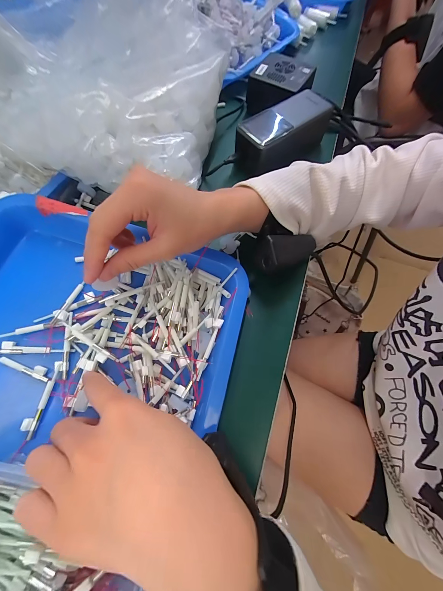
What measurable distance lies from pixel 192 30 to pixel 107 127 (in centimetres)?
17.0

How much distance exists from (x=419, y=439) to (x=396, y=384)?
0.062 m

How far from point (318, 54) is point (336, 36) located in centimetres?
5.2

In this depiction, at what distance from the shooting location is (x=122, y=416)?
13.6 cm

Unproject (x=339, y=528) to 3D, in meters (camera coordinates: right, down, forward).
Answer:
(0.193, 0.378, 0.387)

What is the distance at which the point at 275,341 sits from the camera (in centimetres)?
25.3

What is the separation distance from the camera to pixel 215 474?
0.126m

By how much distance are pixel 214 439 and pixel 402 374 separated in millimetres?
266

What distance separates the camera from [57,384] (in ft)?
0.678

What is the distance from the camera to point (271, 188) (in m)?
0.214

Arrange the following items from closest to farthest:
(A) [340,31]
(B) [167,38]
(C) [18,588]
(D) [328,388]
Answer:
1. (C) [18,588]
2. (B) [167,38]
3. (D) [328,388]
4. (A) [340,31]

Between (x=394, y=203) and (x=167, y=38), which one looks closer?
(x=394, y=203)

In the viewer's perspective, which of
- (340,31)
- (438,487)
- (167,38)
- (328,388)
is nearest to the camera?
(438,487)

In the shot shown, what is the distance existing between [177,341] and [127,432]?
0.102 meters

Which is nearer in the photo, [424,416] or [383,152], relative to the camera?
[383,152]

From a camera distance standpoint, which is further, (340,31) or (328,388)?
(340,31)

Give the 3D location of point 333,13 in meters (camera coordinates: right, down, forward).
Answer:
(0.219, -0.550, 0.464)

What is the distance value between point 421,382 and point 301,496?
282 mm

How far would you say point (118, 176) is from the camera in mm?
268

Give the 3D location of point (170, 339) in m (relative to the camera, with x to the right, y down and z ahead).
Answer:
(-0.048, 0.042, 0.226)

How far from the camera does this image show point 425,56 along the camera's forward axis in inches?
19.22

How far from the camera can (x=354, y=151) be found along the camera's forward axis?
0.877 ft

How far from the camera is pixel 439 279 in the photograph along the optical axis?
0.238m
